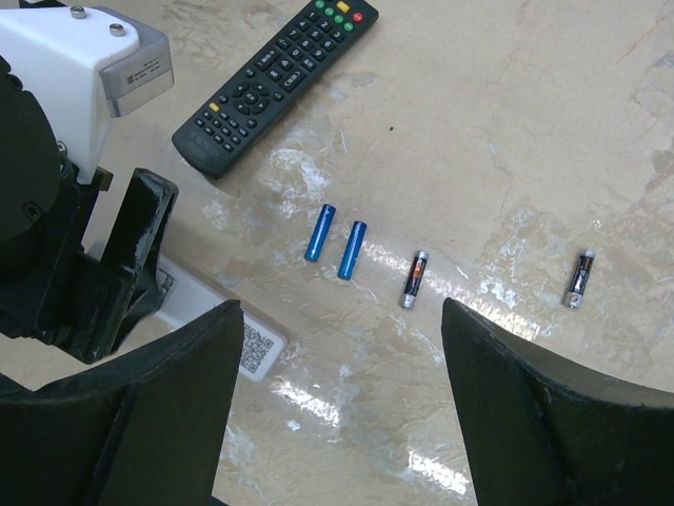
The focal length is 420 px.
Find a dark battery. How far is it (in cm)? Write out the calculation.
Position in the image: (417, 269)
Opposite edges: (405, 308), (423, 251)
Size in pixels = √((423 - 405)² + (308 - 251)²) = 60 px
Actual size ≈ 4.3 cm
Depth = focal length × actual size / size in pixels = 420 × 4.3 / 60 = 30.1 cm
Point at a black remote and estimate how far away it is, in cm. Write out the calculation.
Position in the image: (233, 120)
Opposite edges: (253, 57), (295, 100)
Size in pixels = √((295 - 253)² + (100 - 57)²) = 60 px
Actual size ≈ 4.6 cm
Depth = focal length × actual size / size in pixels = 420 × 4.6 / 60 = 32.2 cm
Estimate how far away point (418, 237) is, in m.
0.31
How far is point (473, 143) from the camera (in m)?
0.32
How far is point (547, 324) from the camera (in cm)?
29.9
